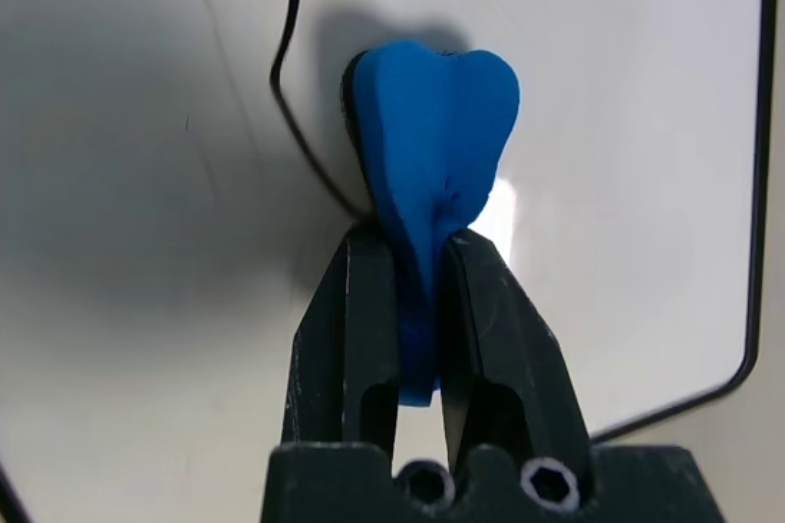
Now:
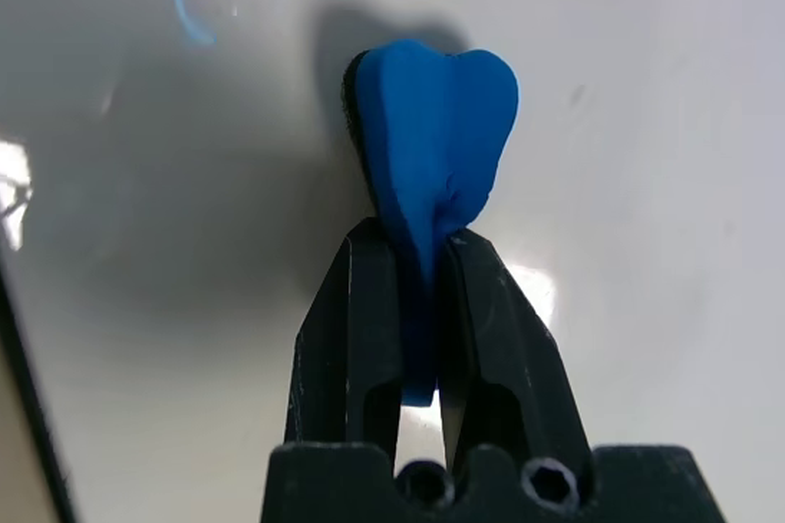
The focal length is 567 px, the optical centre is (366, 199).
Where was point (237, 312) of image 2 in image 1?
[90, 116]
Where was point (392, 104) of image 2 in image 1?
moved
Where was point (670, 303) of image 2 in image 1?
[598, 98]
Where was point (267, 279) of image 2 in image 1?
[121, 75]
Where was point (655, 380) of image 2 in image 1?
[586, 188]
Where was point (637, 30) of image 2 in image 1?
out of view
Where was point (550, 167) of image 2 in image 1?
out of view
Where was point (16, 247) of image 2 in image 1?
out of view
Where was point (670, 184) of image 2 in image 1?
out of view
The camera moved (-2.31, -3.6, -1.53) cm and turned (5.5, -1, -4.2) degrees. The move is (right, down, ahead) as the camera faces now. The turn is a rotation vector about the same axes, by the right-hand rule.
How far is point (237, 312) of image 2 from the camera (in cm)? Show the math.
Match in image 1: (90, 116)
Lens distortion: small
With the camera's turn undone = (90, 116) rotated by (-5.5, 1, 4.2) degrees = (110, 152)
Parallax in y = 152 - 312 = -160 px
Pixels from centre = 152 - 199 = -47 px
Depth = (focal length × move down - pixels from centre × move ahead) / parallax = (567 × (-3.6) - (-47) × (-1.53)) / (-160) = (-2041.2 - 71.91) / (-160) = -2113.11 / (-160) = 13.2 cm
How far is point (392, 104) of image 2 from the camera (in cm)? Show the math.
Match in image 1: it moved, so can't triangulate
Estimated depth ≈ 10.9 cm
